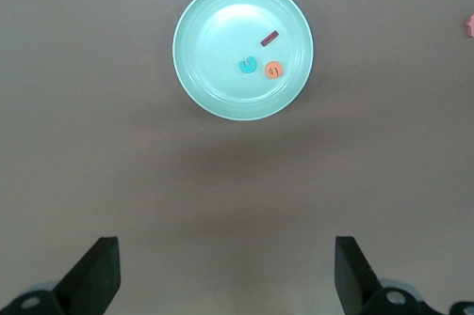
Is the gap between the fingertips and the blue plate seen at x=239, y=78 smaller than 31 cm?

no

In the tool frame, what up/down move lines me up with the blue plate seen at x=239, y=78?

7.0 cm up

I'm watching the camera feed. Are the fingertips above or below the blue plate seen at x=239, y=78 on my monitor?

below

